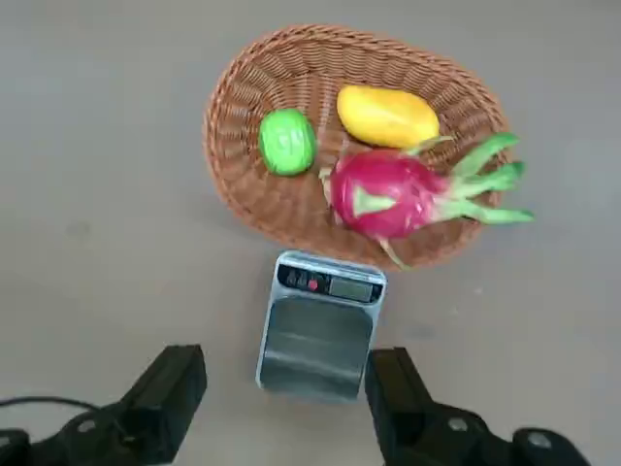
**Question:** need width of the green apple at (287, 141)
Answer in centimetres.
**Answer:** Approx. 6.5 cm.

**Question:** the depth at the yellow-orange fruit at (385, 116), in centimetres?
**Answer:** Approx. 41.0 cm.

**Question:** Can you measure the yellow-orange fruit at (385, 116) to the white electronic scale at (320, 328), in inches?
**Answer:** Approx. 11.1 in.

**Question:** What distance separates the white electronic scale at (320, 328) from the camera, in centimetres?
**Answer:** Approx. 50.7 cm.

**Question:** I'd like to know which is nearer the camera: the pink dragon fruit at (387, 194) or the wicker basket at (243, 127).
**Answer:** The pink dragon fruit.

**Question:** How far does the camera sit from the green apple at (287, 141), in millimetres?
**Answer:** Approx. 407 mm.

